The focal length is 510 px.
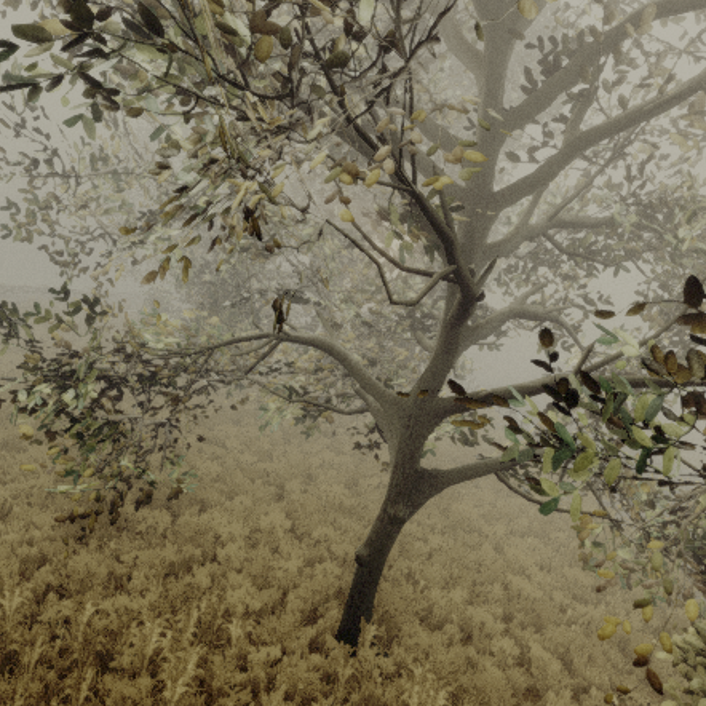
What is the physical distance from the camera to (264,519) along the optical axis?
30.6ft

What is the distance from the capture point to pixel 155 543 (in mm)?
8415

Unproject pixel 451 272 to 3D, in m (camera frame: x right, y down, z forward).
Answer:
(0.90, -0.71, 4.72)

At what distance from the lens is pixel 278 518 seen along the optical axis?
9400 mm

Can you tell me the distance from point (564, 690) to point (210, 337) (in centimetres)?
731

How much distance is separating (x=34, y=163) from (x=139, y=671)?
21.3 feet

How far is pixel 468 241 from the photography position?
6.55m

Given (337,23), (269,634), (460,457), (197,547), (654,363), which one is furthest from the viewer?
(460,457)

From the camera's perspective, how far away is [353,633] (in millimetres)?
6716

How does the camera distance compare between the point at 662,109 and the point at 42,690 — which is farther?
the point at 662,109

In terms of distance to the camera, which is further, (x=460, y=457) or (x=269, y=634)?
(x=460, y=457)

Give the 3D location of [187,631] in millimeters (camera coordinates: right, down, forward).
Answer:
(-2054, 3487, 6088)

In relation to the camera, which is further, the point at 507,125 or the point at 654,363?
the point at 507,125

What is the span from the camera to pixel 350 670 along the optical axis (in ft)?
19.0

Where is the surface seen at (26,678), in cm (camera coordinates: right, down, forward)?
(-337, 337, 504)

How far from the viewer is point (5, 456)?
10596mm

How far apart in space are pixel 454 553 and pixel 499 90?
7803mm

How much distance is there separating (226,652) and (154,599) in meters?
1.26

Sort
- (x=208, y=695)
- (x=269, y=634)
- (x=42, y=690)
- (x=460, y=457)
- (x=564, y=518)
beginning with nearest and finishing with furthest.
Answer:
(x=42, y=690), (x=208, y=695), (x=269, y=634), (x=564, y=518), (x=460, y=457)

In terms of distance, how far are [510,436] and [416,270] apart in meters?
2.02

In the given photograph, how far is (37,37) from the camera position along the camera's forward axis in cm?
250

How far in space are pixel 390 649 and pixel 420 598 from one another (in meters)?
2.03

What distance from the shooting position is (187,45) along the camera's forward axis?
4.30 metres
